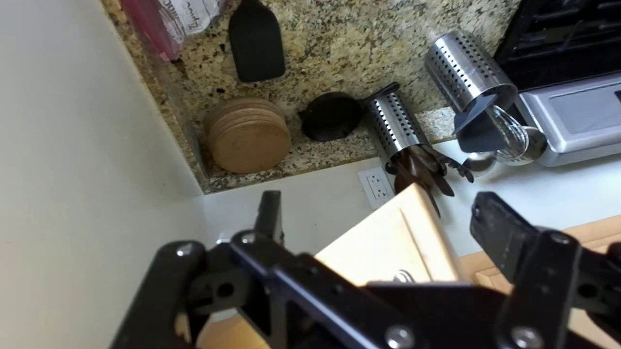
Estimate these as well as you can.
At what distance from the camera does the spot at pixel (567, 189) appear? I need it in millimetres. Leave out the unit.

876

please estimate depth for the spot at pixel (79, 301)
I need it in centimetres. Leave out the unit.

27.5

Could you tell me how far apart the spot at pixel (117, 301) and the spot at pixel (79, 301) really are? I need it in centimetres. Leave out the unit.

6.1

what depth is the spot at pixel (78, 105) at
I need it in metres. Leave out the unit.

0.342

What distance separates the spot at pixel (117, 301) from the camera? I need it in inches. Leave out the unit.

13.1

